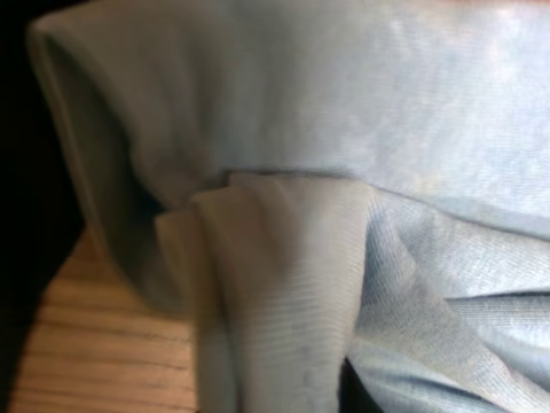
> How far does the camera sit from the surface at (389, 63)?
around 9.2 cm
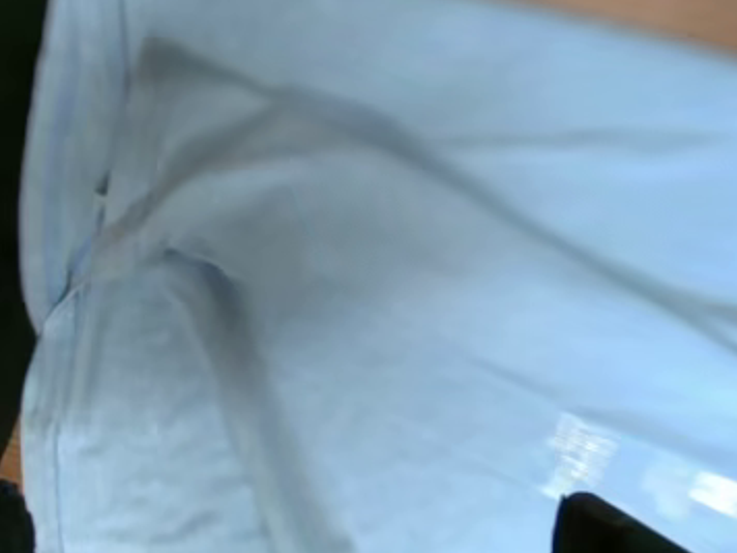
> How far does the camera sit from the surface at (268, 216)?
around 27.0 cm
